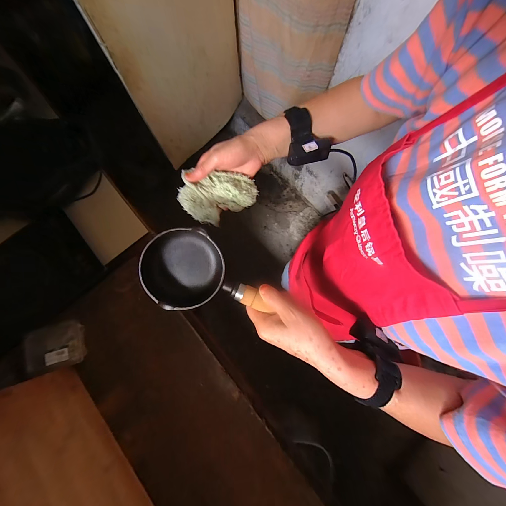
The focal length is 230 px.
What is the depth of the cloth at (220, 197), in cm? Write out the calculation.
Endpoints: (176, 196), (257, 196)
Real span: about 13.6 cm
Apparent span = 257 - 176 = 81 px
Depth = focal length * real span / apparent span = 230 * 13.6 / 81 = 38.6 cm
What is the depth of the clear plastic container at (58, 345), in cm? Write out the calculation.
Endpoints: (23, 356), (84, 338)
Real span: about 16.6 cm
Apparent span = sqrt((84 - 23)^2 + (356 - 338)^2) = 64 px
Depth = focal length * real span / apparent span = 230 * 16.6 / 64 = 59.7 cm
